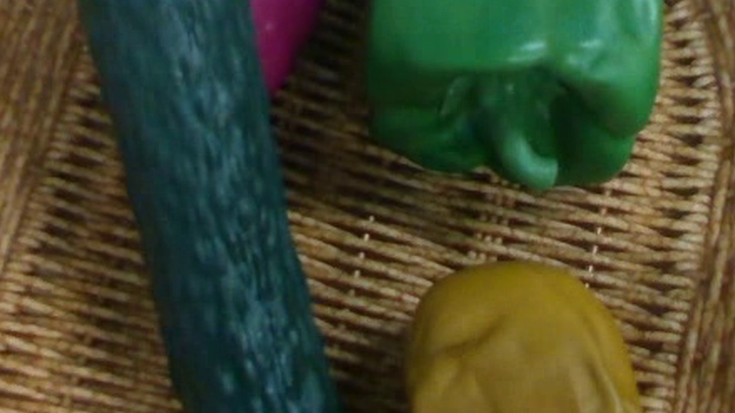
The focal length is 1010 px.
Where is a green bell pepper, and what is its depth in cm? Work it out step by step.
Position in the image: (514, 44)
Edge pixels: (371, 26), (660, 32)
Size in pixels = sqrt((660 - 371)^2 + (32 - 26)^2) = 289 px
Physical size ≈ 6.1 cm
Distance from the camera = focal length * physical size / size in pixels = 1010 * 6.1 / 289 = 21.3 cm
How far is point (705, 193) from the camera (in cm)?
26.4
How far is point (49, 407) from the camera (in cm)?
26.1
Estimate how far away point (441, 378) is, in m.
0.206
